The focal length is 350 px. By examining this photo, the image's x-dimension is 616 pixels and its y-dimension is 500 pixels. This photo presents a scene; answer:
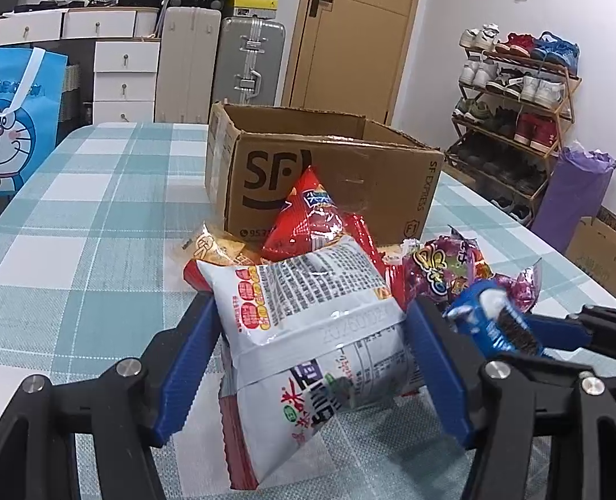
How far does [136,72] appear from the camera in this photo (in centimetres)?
195.5

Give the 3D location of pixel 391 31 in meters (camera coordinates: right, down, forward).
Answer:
(0.839, -2.172, 2.950)

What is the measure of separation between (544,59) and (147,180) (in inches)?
89.90

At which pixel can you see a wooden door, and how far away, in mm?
(357, 4), 2683 mm

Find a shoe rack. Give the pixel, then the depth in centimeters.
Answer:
(511, 124), 202.9 centimeters

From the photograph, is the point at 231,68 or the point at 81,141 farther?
the point at 231,68

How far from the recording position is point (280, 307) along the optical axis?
0.113m

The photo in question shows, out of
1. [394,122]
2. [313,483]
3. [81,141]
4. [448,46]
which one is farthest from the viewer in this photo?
[394,122]

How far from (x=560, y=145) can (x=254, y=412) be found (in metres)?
2.431

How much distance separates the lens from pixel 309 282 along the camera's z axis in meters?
0.121

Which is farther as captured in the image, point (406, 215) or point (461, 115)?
point (461, 115)

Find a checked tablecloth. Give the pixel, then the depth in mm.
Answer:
(55,248), 332 mm

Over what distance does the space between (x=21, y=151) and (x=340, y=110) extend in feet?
10.193

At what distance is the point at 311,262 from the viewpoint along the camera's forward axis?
127mm

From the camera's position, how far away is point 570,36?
5.106 feet

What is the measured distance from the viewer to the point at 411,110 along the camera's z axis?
131.57 inches

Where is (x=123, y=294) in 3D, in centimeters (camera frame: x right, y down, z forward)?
(-18.0, 4.8, 31.0)

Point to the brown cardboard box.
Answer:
[324, 174]

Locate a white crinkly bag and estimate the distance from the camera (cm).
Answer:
(318, 335), 10.7 cm

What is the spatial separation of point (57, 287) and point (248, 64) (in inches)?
91.38

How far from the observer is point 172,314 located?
12.07 inches

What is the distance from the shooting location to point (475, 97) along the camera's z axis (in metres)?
2.418
